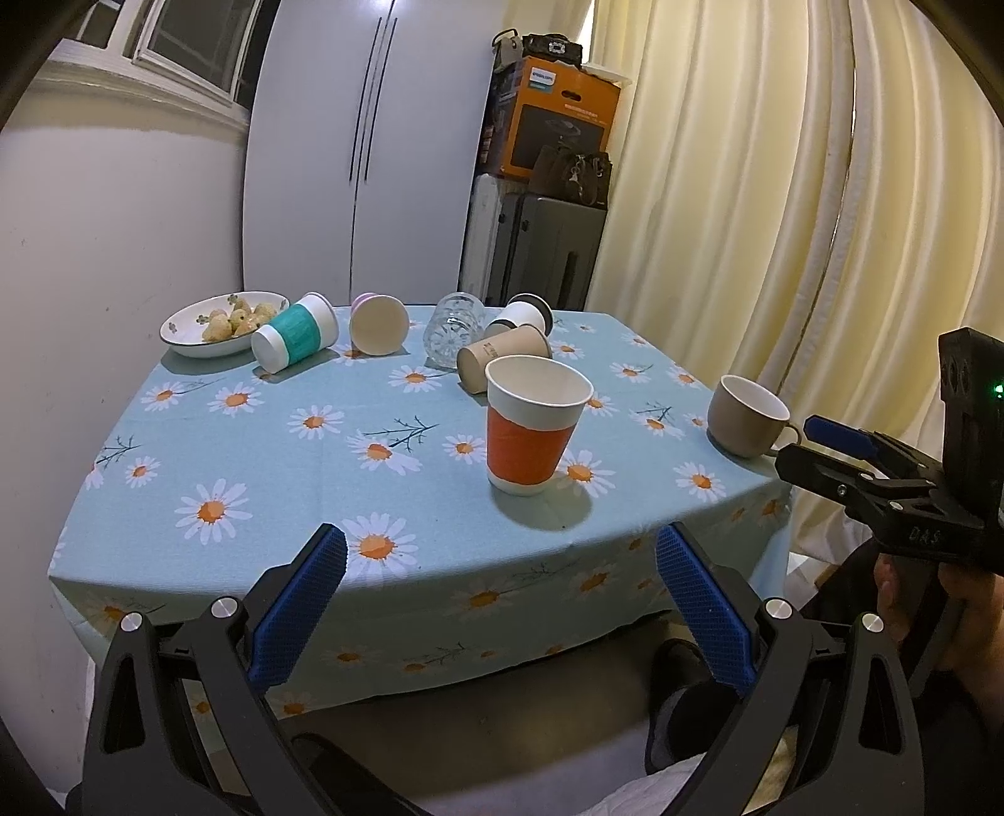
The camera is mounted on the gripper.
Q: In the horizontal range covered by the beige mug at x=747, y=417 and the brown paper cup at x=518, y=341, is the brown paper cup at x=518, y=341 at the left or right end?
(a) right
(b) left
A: b
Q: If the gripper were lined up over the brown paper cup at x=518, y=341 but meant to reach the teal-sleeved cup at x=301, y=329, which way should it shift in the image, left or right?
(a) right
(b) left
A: b
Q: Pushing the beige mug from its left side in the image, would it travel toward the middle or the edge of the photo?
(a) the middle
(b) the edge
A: b
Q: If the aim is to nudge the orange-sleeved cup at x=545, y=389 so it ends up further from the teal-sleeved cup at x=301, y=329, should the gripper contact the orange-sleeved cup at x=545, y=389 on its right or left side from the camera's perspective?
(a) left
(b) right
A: a
